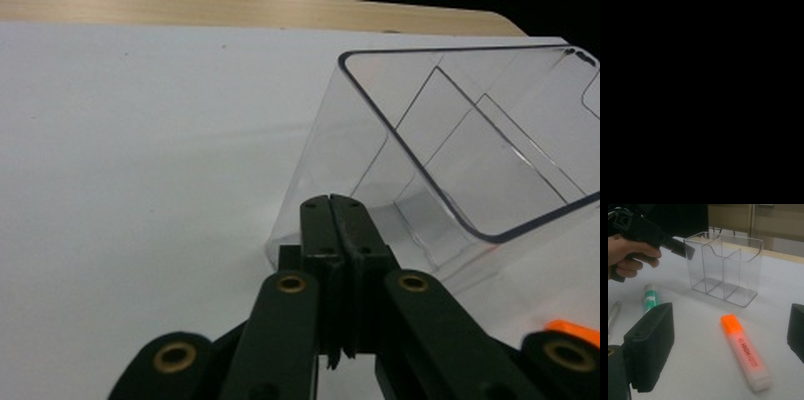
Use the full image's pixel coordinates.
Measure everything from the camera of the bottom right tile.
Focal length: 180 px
Operator: From the camera, how far is the highlighter @ x=745, y=351? Roughly is fine.
Robot: 22 cm
Operator: Please tell me the depth of the organizer @ x=726, y=265 as seen from the camera. Roughly is fine.
Robot: 28 cm
